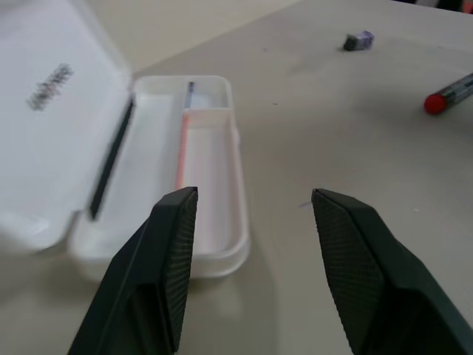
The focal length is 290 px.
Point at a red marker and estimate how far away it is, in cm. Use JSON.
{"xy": [451, 95], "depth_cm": 27.0}
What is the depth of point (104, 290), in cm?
6.0
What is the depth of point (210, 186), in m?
0.190
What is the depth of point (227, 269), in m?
0.148
